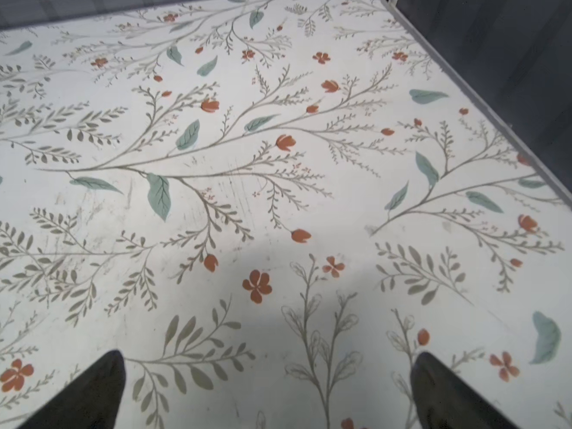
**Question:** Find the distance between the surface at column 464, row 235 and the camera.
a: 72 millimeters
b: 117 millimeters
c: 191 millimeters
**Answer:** c

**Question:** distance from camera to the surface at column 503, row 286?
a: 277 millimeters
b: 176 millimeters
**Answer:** b

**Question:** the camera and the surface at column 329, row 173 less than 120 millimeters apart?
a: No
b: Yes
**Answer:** a

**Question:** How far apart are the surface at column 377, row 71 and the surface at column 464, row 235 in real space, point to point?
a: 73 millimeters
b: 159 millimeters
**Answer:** b

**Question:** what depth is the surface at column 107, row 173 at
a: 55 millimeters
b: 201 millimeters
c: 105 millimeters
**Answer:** b

